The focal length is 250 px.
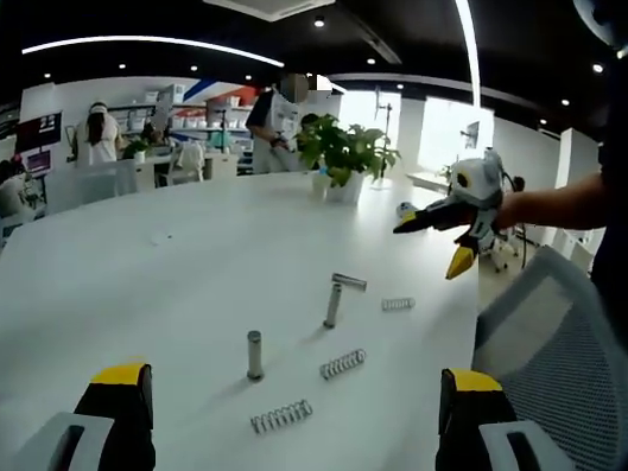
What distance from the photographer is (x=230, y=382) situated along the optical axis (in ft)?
0.652

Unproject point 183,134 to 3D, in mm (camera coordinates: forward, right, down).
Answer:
(3955, -2386, -1921)

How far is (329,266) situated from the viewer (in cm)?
44.7

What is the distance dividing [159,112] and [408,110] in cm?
479.6

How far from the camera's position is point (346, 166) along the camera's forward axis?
2.844ft

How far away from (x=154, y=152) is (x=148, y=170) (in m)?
0.455

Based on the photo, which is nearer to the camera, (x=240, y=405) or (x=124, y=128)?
(x=240, y=405)

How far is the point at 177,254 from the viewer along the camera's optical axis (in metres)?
0.421

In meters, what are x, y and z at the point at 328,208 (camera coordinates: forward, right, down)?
(0.832, 0.047, -0.091)

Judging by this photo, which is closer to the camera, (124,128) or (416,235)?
(416,235)

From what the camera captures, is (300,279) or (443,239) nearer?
(300,279)

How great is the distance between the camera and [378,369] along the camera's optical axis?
23.5 centimetres

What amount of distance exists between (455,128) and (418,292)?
492.0 cm

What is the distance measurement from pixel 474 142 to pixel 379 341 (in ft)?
10.660

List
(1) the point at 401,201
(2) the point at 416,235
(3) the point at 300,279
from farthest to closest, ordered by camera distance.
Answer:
1. (1) the point at 401,201
2. (2) the point at 416,235
3. (3) the point at 300,279

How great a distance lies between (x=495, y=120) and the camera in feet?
11.532

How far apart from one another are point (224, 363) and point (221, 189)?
0.879 m

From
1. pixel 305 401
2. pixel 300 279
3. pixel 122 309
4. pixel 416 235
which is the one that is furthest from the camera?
pixel 416 235

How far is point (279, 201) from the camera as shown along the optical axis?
85.8 cm

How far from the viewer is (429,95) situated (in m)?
4.162

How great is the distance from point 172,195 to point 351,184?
2.247 feet

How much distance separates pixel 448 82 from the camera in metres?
3.679

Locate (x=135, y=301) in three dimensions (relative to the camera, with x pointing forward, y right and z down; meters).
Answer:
(0.276, -0.247, 0.088)
